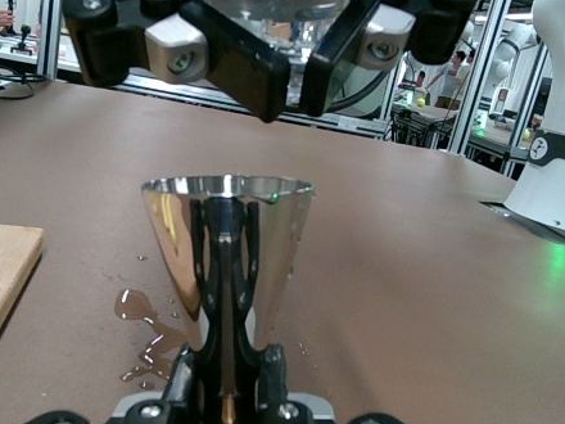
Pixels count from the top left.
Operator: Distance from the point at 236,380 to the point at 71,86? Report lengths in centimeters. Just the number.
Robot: 129.1
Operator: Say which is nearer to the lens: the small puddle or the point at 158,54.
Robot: point at 158,54
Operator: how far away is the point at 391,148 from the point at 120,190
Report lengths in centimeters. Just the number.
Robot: 93.0
